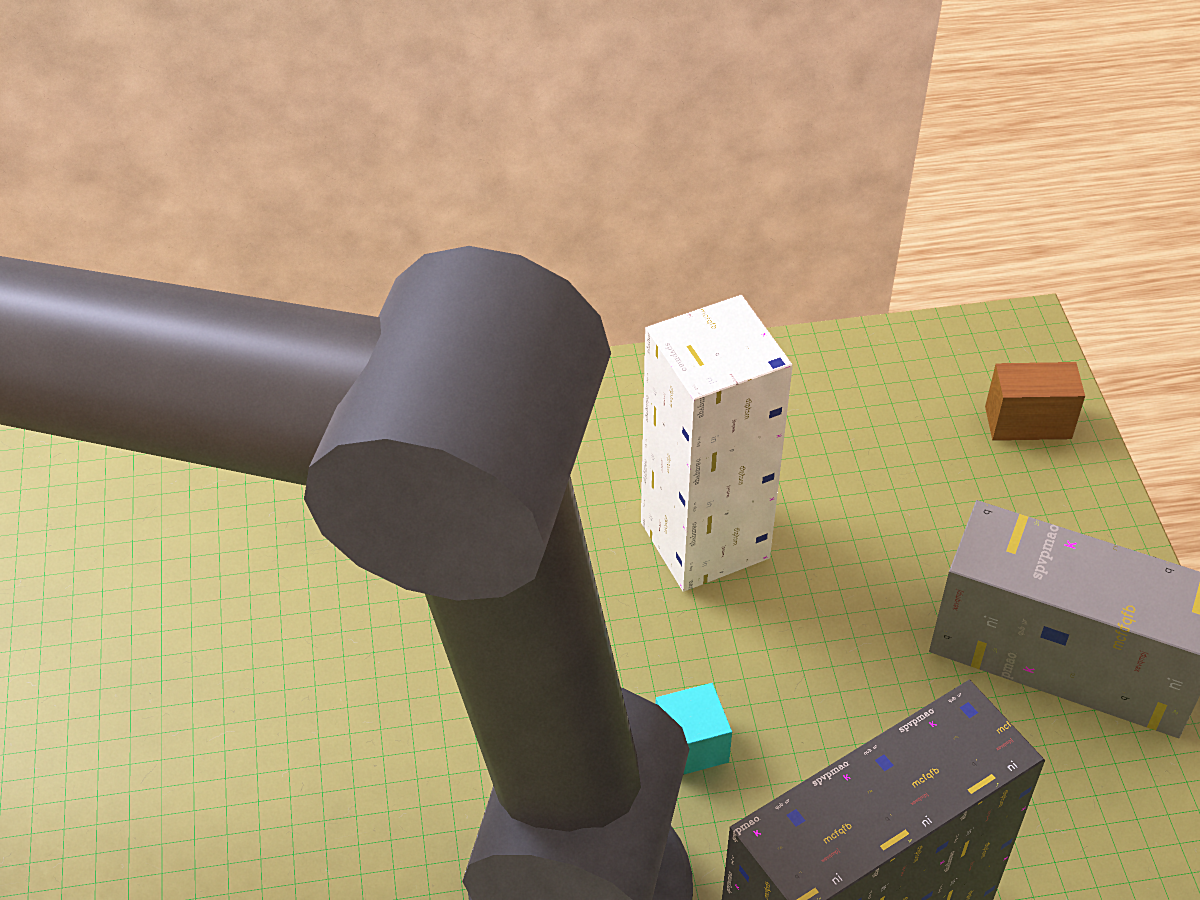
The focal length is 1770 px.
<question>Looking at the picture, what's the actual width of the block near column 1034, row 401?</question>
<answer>6.8 cm</answer>
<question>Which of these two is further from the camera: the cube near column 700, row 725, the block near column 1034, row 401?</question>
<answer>the block</answer>
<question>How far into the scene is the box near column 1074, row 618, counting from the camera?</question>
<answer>108.3 cm</answer>
